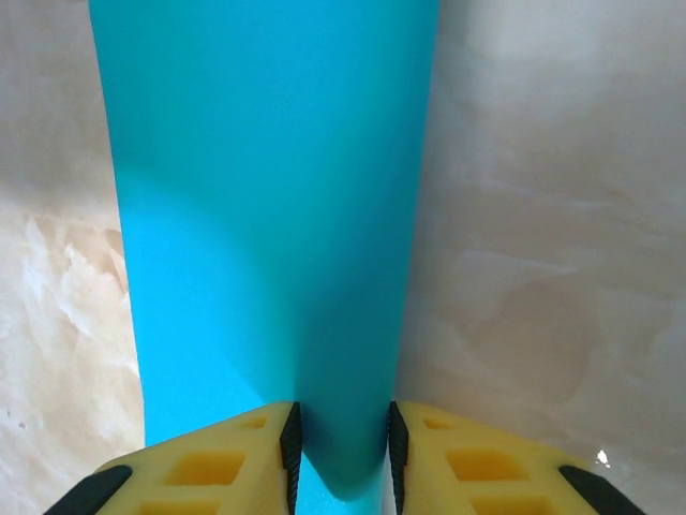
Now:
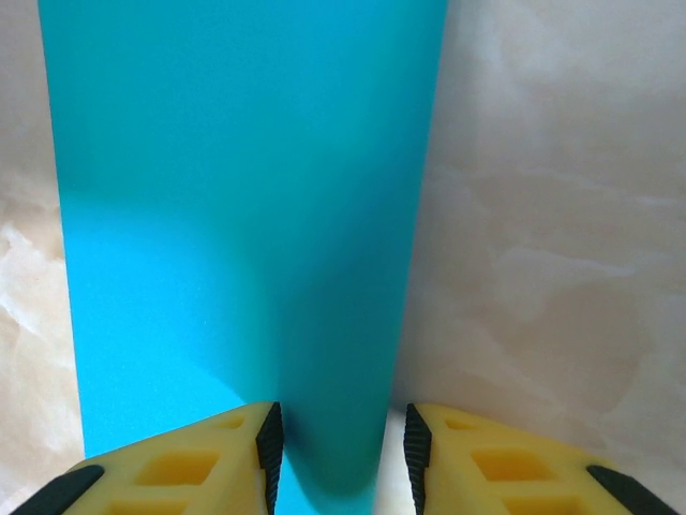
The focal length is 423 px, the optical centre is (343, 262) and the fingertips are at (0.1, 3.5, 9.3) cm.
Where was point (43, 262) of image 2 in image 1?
[95, 275]
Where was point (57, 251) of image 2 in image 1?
[106, 266]
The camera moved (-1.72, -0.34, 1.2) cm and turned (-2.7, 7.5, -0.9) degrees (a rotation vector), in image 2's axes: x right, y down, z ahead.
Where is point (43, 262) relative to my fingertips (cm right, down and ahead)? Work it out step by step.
Same point in image 1: (95, 275)
Lens distortion: small
With the camera's turn undone = (95, 275) rotated by (2.7, -7.5, 0.9) degrees = (14, 251)
Shift in x = 14 − 43 = -29 px
Pixels from centre = 14 − 343 = -329 px
Depth = (focal length × move right − pixels from centre × move ahead) / shift = (423 × (-1.72) − (-329) × 1.2) / (-29) = (-727.56 − (-394.8)) / (-29) = -332.76 / (-29) = 11.5 cm
Right of the camera = (x − centre x) × depth / focal length = (43 − 343) × 11.5 / 423 = -8.2 cm
Down from the camera = (y − centre y) × depth / focal length = (262 − 262) × 11.5 / 423 = 0.0 cm
Offset = (right, down, depth) − fingertips = (-8.2, 0.0, 11.5) − (0.1, 3.5, 9.3) = (-8.3, -3.5, 2.2) cm
Between the fingers? no
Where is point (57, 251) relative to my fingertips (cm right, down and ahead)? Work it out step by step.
Same point in image 1: (106, 266)
Lens distortion: small
With the camera's turn undone = (106, 266) rotated by (2.7, -7.5, 0.9) degrees = (27, 241)
Shift in x = 27 − 57 = -30 px
Pixels from centre = 27 − 343 = -316 px
Depth = (focal length × move right − pixels from centre × move ahead) / shift = (423 × (-1.72) − (-316) × 1.2) / (-30) = (-727.56 − (-379.2)) / (-30) = -348.36 / (-30) = 11.6 cm
Right of the camera = (x − centre x) × depth / focal length = (57 − 343) × 11.6 / 423 = -7.8 cm
Down from the camera = (y − centre y) × depth / focal length = (251 − 262) × 11.6 / 423 = -0.3 cm
Offset = (right, down, depth) − fingertips = (-7.8, -0.3, 11.6) − (0.1, 3.5, 9.3) = (-7.9, -3.8, 2.3) cm
Between the fingers? no
